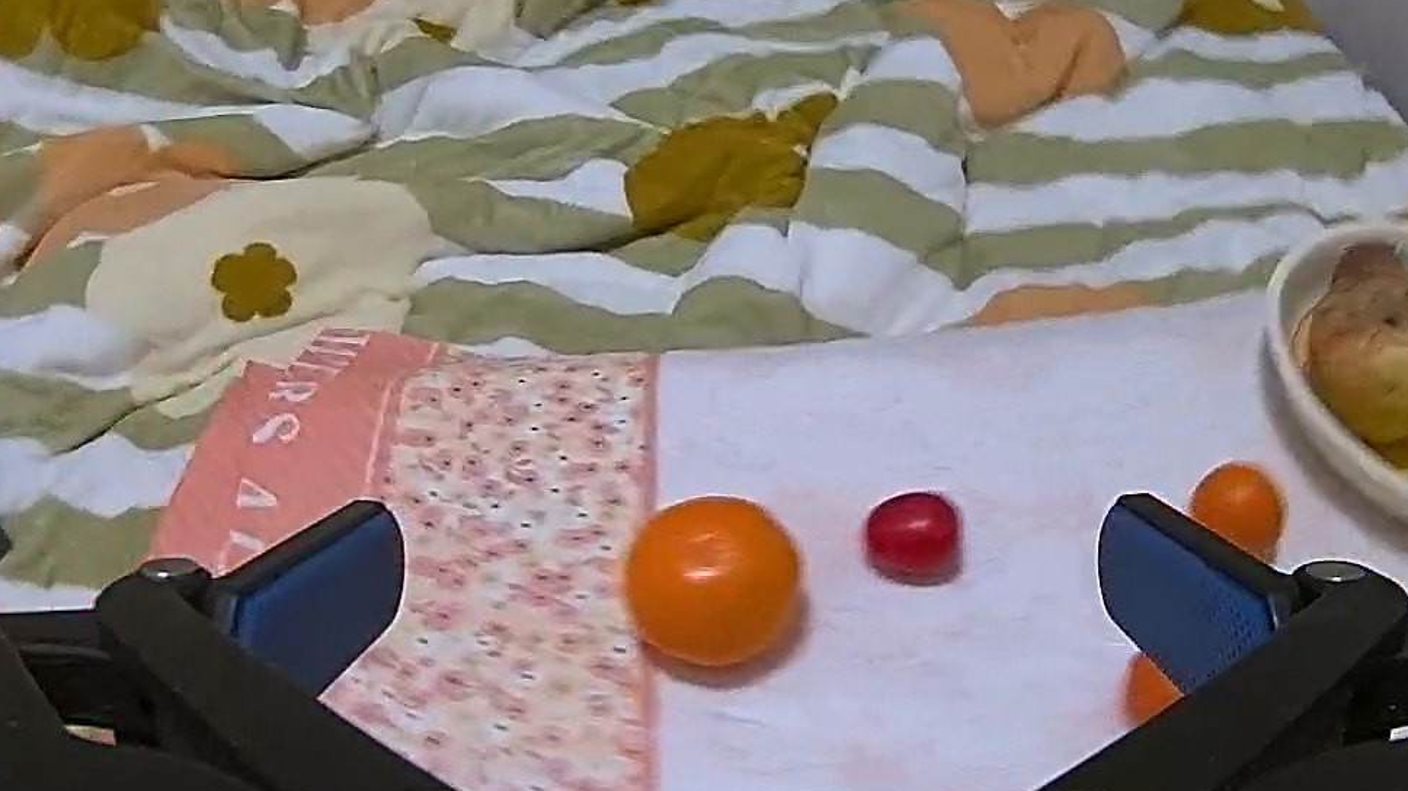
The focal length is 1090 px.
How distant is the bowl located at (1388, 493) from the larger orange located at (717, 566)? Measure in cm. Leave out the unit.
25.4
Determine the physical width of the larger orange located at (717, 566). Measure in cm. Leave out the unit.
5.5
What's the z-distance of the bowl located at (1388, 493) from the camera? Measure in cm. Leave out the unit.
35.7
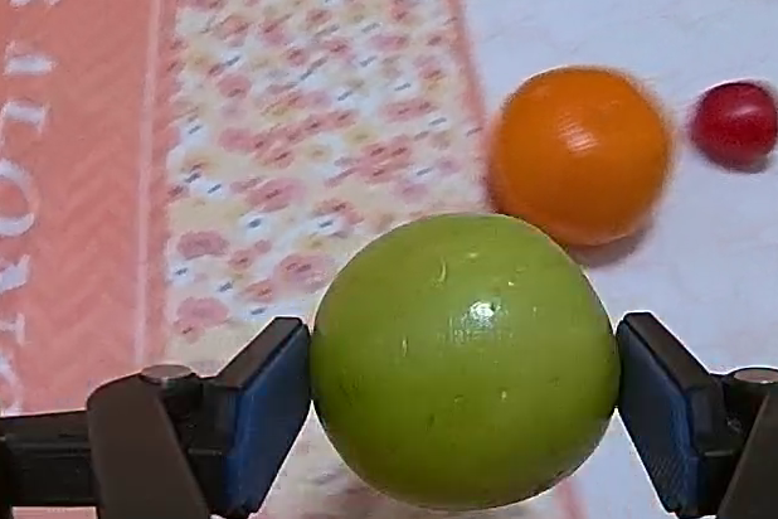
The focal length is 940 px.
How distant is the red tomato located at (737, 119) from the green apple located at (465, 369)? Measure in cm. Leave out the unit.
22.3
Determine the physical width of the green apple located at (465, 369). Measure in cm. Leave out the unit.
4.6
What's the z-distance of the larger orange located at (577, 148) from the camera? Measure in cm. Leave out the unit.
27.5
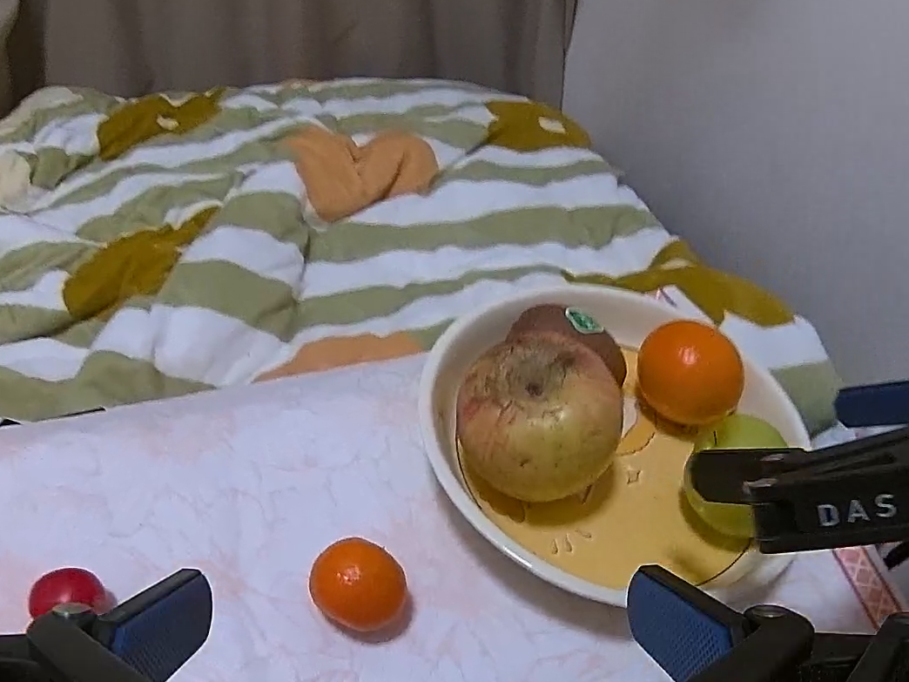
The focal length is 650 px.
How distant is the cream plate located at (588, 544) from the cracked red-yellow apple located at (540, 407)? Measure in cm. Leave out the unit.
7.1
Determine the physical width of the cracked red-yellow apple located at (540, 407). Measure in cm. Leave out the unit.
6.8
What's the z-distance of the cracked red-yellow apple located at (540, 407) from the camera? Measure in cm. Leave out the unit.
25.2
